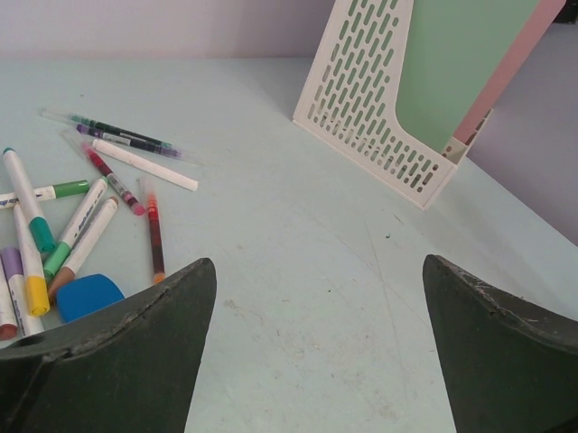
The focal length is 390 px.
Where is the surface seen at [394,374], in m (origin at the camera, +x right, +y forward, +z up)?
(0.102, 0.365, -0.153)

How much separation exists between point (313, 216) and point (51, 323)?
288mm

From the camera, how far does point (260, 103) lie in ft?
2.105

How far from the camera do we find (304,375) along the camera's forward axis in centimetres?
33.8

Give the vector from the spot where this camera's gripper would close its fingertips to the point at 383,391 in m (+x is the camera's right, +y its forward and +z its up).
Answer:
(0.076, 0.201, -0.143)

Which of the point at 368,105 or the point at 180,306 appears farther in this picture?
the point at 368,105

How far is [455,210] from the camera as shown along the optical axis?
60.2cm

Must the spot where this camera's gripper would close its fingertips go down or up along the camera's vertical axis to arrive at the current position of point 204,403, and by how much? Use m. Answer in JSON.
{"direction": "down", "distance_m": 0.124}

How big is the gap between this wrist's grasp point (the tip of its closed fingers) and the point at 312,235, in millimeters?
315

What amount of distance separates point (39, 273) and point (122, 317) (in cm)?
27.6

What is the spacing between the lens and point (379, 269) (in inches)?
18.07

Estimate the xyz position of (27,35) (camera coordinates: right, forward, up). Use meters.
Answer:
(-0.330, 0.519, 0.229)

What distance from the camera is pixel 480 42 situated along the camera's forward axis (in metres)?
0.431

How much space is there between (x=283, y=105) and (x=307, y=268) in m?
0.340

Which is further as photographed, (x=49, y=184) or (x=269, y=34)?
(x=269, y=34)

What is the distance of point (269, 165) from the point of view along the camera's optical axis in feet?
1.752

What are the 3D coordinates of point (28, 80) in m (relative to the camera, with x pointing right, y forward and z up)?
(-0.316, 0.499, 0.166)

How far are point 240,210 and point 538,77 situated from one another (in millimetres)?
605

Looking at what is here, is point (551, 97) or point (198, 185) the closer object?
point (198, 185)

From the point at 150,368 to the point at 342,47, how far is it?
0.521m

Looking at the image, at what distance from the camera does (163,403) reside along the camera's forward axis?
0.342ft

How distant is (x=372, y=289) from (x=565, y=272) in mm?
378

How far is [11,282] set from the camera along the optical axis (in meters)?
0.313

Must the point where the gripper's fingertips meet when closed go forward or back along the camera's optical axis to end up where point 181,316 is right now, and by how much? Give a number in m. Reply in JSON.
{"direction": "back", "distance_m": 0.034}

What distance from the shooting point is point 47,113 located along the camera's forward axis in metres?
0.469

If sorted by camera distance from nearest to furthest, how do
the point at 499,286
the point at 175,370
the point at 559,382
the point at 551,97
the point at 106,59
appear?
the point at 559,382 → the point at 175,370 → the point at 499,286 → the point at 106,59 → the point at 551,97

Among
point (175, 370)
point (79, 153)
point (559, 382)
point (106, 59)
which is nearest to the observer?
point (559, 382)
